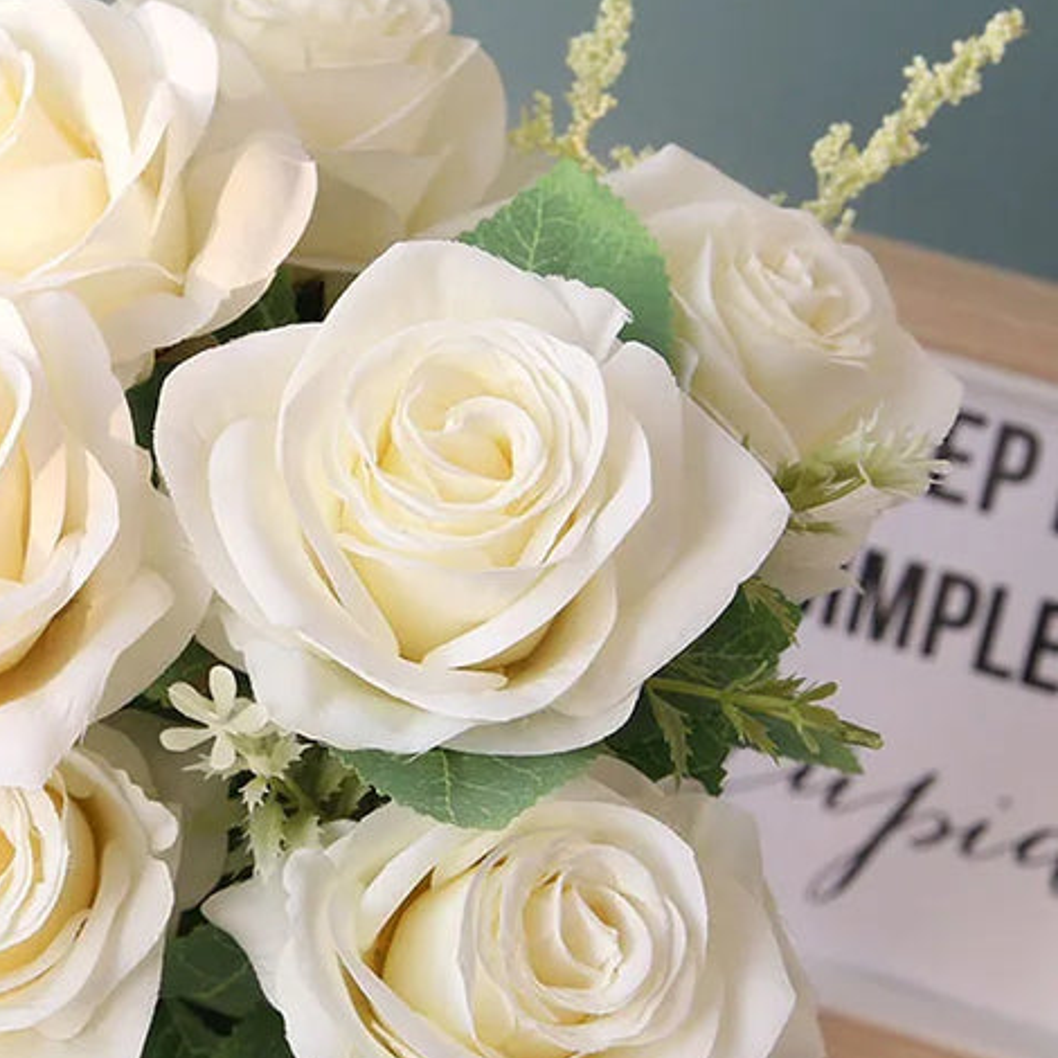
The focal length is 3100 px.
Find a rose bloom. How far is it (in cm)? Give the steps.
Pixel: (458, 509)
Endpoints: (160, 464), (768, 550)
Size in pixels = √((768 - 160)² + (550 - 464)²) = 614 px
Real size ≈ 9.0 cm
Distance = focal length · real size / size in pixels = 3100 · 9.0 / 614 = 45.4 cm
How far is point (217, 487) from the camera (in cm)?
45.0
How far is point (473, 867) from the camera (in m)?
0.477
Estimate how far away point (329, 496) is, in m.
0.454
